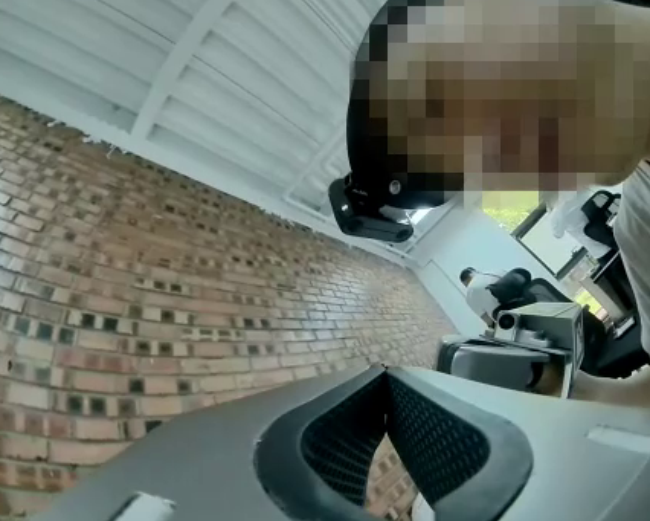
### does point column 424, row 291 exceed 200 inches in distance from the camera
no

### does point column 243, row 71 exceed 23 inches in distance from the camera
yes

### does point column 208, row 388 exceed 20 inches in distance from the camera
yes

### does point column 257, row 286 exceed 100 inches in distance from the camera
no

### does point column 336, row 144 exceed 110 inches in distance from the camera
no

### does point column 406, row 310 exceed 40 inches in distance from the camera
yes

